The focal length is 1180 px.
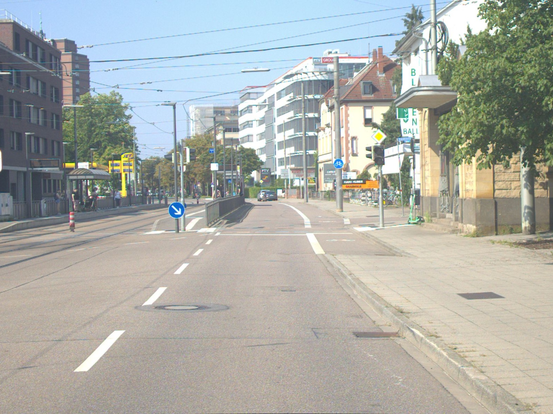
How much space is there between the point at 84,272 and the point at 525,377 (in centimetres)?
1532

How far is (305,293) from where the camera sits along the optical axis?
1833 cm

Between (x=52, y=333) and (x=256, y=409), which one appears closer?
(x=256, y=409)

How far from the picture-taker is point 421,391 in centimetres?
934

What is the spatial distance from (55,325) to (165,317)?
1413mm

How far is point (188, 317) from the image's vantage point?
14.6m

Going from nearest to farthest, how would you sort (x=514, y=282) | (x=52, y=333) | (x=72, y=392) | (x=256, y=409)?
(x=256, y=409) → (x=72, y=392) → (x=52, y=333) → (x=514, y=282)

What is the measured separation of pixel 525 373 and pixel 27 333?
239 inches

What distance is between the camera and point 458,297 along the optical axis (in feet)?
52.6

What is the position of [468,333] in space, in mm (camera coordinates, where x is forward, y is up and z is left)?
(12241, -1301, -1983)

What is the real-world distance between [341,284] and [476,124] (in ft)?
26.9

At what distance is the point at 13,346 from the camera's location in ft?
40.1

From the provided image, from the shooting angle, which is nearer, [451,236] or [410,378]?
[410,378]

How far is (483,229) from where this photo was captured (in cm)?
3277

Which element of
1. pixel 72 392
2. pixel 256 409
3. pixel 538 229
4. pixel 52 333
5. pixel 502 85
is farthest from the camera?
pixel 538 229

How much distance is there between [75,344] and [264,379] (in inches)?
117

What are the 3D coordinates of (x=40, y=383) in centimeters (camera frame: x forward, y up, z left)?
(971, -144, 193)

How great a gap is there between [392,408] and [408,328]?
15.6ft

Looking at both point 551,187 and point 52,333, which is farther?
point 551,187

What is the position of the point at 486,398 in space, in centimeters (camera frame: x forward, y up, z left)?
(873, -141, -155)

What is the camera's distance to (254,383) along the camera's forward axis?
31.7 ft

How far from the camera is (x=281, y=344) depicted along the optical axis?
40.1 feet

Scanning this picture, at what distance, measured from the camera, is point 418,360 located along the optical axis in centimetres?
1104
